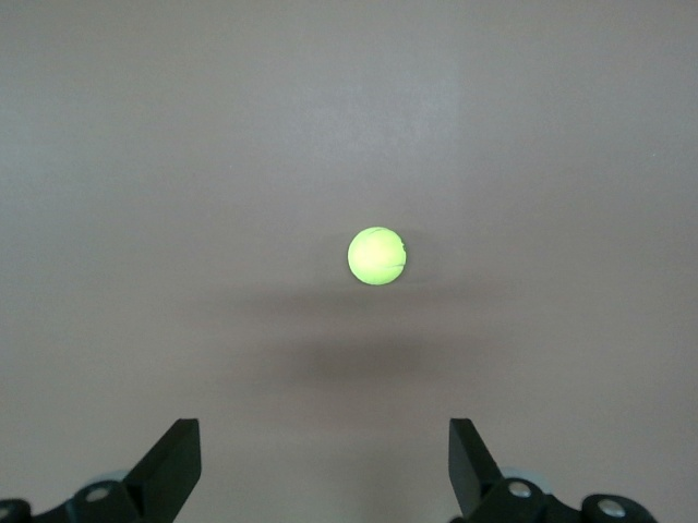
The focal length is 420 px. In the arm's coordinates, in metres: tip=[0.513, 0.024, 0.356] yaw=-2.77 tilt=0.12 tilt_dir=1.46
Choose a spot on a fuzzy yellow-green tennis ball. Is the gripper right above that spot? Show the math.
Fuzzy yellow-green tennis ball: at (376, 250)
Going straight down, the gripper lands at: (359, 265)
Offset right in the image ≈ 0.020 m
Offset up in the image ≈ 0.017 m
Image right, in the arm's axes = (cos(yaw), sin(yaw)) = (cos(-2.77), sin(-2.77)) = (-0.932, -0.363)
Image up, in the arm's axes = (-sin(yaw), cos(yaw)) = (0.363, -0.932)
Move = offset right * image right + offset up * image up = 0.020 * (-0.932, -0.363) + 0.017 * (0.363, -0.932) = (-0.012, -0.023) m
Goal = tip + move = (0.513, 0.024) + (-0.012, -0.023) = (0.501, 0.001) m
Length of the move = sqrt((-0.012)^2 + (-0.023)^2) = 0.026 m
Lined up (within 0.02 m)? 0.026 >= 0.02, so no
